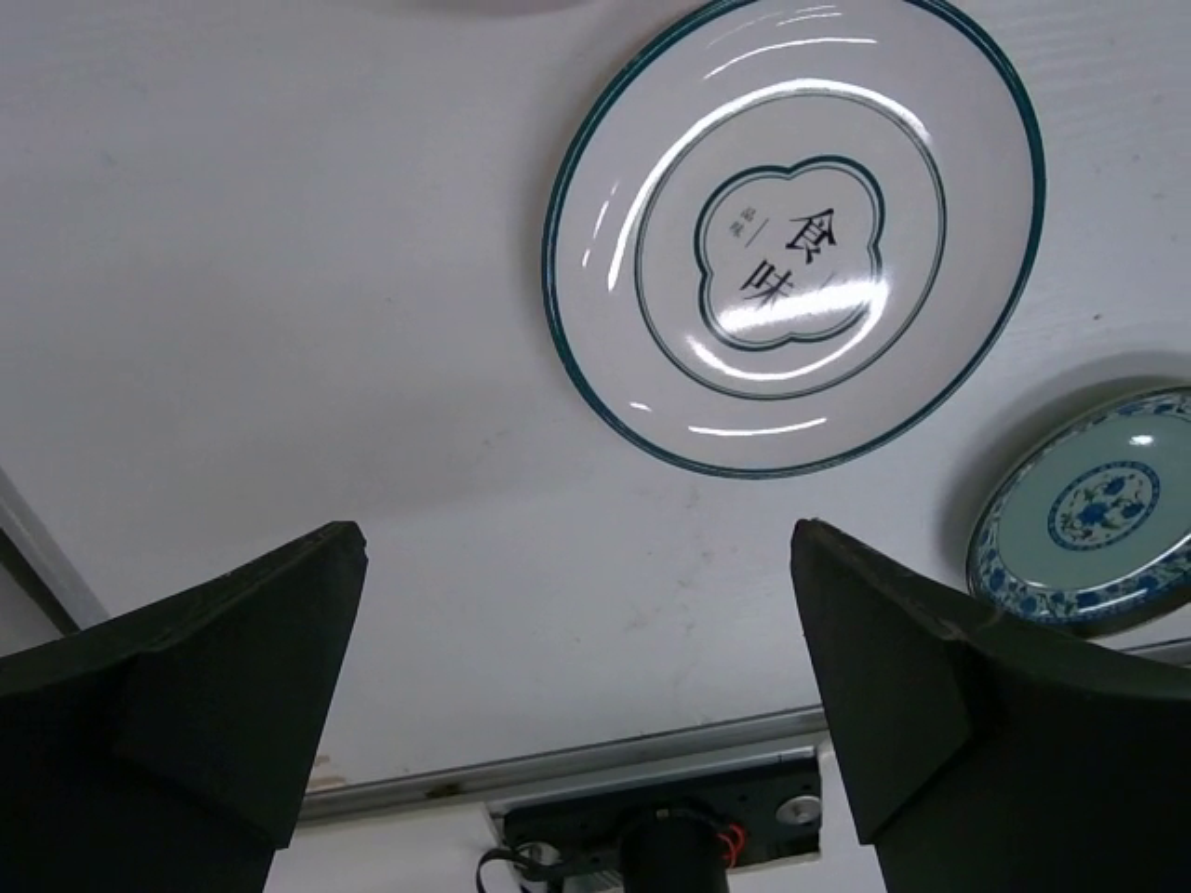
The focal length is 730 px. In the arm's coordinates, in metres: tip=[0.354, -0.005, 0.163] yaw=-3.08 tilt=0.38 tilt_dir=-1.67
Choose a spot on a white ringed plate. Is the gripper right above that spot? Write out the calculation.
White ringed plate: pixel (791, 231)
Where the gripper would land: (560, 323)
Offset right in the picture: about 0.086 m
Offset up in the picture: about 0.030 m
Picture right, in the arm's axes = (cos(yaw), sin(yaw)) = (cos(-3.08), sin(-3.08)) = (-0.998, -0.062)
Picture up, in the arm's axes = (-sin(yaw), cos(yaw)) = (0.062, -0.998)
Move = offset right * picture right + offset up * picture up = 0.086 * (-0.998, -0.062) + 0.030 * (0.062, -0.998) = (-0.084, -0.035) m
Goal = tip + move = (0.354, -0.005) + (-0.084, -0.035) = (0.270, -0.040) m
Length of the move = sqrt((-0.084)^2 + (-0.035)^2) = 0.091 m
Lined up (within 0.02 m)? 0.091 >= 0.02, so no
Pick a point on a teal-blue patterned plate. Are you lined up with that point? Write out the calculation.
Teal-blue patterned plate: pixel (1098, 512)
Where the gripper would land: (560, 323)
Offset right in the picture: about 0.258 m
Offset up in the picture: about -0.107 m
Picture right, in the arm's axes = (cos(yaw), sin(yaw)) = (cos(-3.08), sin(-3.08)) = (-0.998, -0.062)
Picture up, in the arm's axes = (-sin(yaw), cos(yaw)) = (0.062, -0.998)
Move = offset right * picture right + offset up * picture up = 0.258 * (-0.998, -0.062) + (-0.107) * (0.062, -0.998) = (-0.264, 0.091) m
Goal = tip + move = (0.354, -0.005) + (-0.264, 0.091) = (0.090, 0.086) m
Length of the move = sqrt((-0.264)^2 + 0.091^2) = 0.279 m
Lined up (within 0.02 m)? 0.279 >= 0.02, so no
